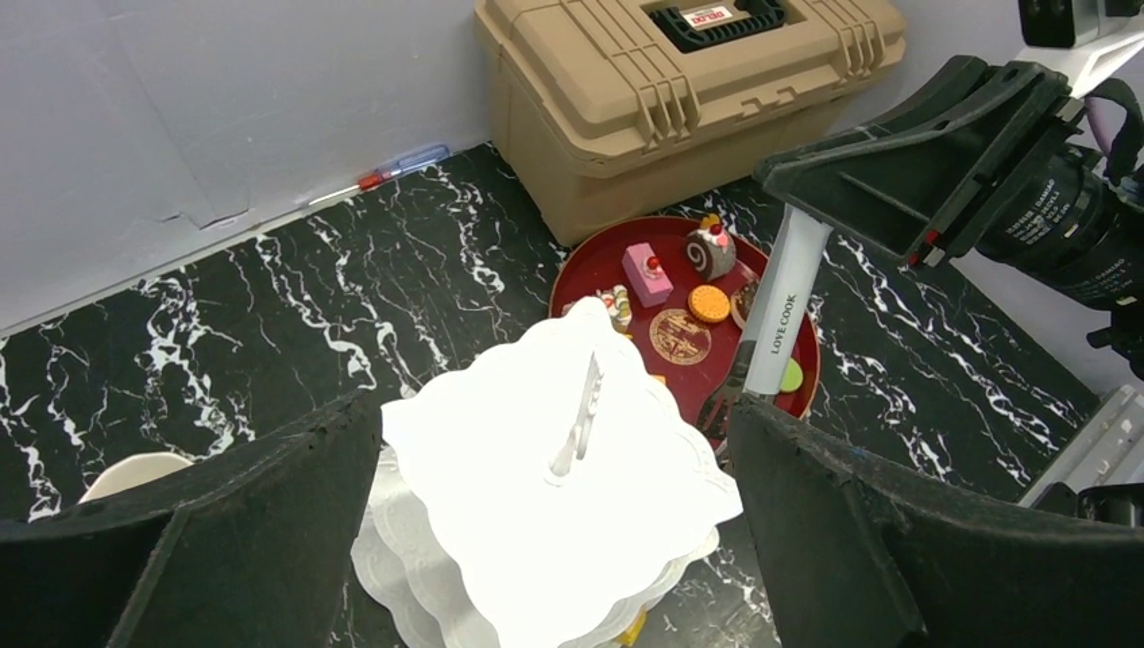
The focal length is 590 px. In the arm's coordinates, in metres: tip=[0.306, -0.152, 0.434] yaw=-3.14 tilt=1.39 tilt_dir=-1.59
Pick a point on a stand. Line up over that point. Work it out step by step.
Stand: at (553, 500)
Where the gripper would land: (505, 523)
Error right in the picture ≈ 0.024 m
Error up in the picture ≈ 0.013 m
Picture right, in the arm's axes = (cos(yaw), sin(yaw)) = (cos(-3.14), sin(-3.14)) = (-1.000, -0.002)
Picture up, in the arm's axes = (-sin(yaw), cos(yaw)) = (0.002, -1.000)
Move = error right × picture right + error up × picture up = 0.024 × (-1.000, -0.002) + 0.013 × (0.002, -1.000) = (-0.024, -0.013) m
Target = tip + move = (0.306, -0.152) + (-0.024, -0.013) = (0.282, -0.165) m
Distance to move = √((-0.024)² + (-0.013)²) = 0.027 m
Lined up already (within 0.02 m)? 0.027 ≥ 0.02, so no
